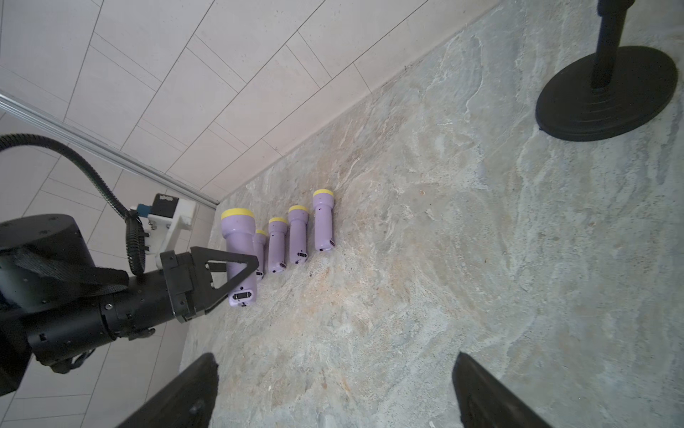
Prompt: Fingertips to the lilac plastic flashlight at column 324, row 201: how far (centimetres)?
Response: approximately 43.0 centimetres

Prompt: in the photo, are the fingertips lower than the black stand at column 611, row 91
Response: yep

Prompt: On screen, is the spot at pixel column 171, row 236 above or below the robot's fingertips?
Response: above

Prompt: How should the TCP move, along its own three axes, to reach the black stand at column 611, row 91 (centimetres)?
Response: 32.5 centimetres right, 9.5 centimetres up and 25.8 centimetres forward

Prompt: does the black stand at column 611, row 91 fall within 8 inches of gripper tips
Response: nope

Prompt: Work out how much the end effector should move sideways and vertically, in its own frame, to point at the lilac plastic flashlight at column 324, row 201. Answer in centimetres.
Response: 1.9 centimetres left and 9.6 centimetres down

